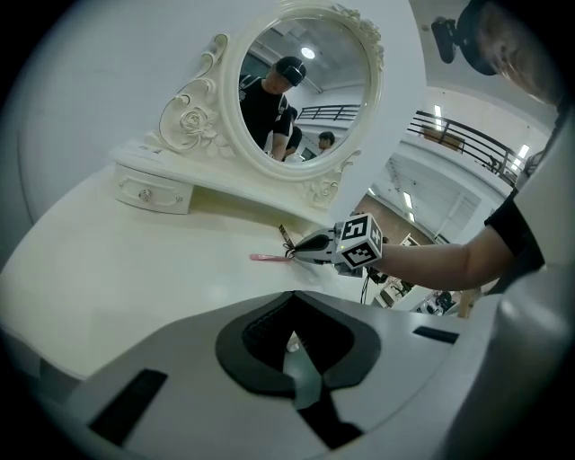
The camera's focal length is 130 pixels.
Pick the farther one: the pink stick at (265, 258) or point (339, 278). -> Point (339, 278).
Depth to the slim strip at (284, 235), please. -> 17.1 in.
How far into the scene is point (206, 120), counting from the camera? -> 9.9 in.
Which sits closer to the camera, point (264, 284) or point (252, 205), in this frame? -> Point (264, 284).
